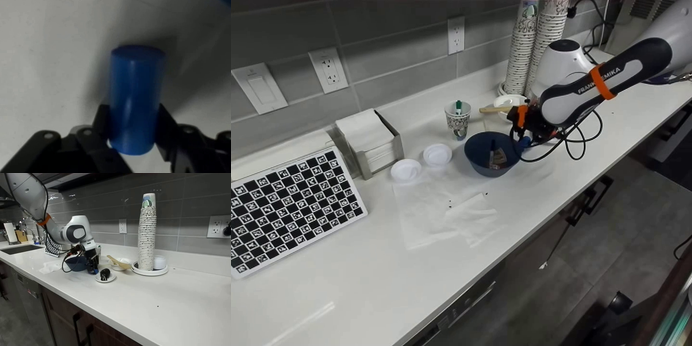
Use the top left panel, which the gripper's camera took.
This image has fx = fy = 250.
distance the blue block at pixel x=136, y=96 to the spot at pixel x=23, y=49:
7 cm
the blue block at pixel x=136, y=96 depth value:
14 cm
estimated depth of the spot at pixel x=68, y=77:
15 cm
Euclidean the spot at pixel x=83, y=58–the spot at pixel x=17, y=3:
5 cm
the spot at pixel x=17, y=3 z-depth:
12 cm
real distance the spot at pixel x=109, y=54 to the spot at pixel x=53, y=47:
3 cm
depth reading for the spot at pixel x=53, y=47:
14 cm
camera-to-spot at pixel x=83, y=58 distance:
14 cm
